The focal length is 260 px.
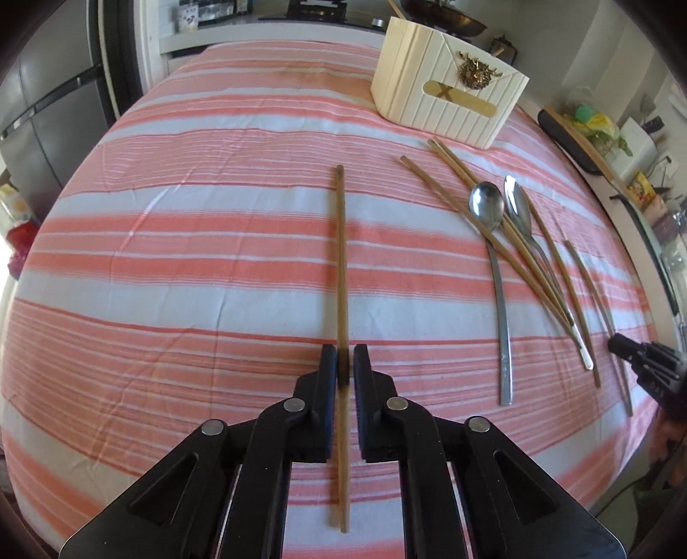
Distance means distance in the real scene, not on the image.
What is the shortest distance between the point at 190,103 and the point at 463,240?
1.058 ft

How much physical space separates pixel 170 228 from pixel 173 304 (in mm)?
55

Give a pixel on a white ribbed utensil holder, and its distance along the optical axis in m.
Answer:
[446, 94], 0.215 m

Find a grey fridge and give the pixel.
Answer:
(51, 112)

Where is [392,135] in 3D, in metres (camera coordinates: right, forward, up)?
(0.052, 0.238, 0.152)

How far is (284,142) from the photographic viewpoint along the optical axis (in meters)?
0.201

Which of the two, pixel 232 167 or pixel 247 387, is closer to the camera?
pixel 247 387

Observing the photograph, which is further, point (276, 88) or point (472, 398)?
point (276, 88)

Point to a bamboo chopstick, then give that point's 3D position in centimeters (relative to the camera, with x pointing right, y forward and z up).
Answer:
[341, 257], at (0.0, 15.5, 1.6)

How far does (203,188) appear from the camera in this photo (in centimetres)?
16.3

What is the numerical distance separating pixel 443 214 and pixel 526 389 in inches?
5.68

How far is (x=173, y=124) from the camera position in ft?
0.645

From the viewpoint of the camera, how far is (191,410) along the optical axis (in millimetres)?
100

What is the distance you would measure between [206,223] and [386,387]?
5.53 inches

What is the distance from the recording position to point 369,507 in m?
0.092

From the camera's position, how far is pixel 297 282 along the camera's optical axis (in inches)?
5.62

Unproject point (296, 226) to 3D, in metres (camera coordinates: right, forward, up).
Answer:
(-0.027, 0.161, 0.036)

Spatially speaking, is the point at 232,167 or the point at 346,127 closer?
the point at 232,167

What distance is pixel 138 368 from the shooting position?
0.336 ft

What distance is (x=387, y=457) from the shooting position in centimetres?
6.3
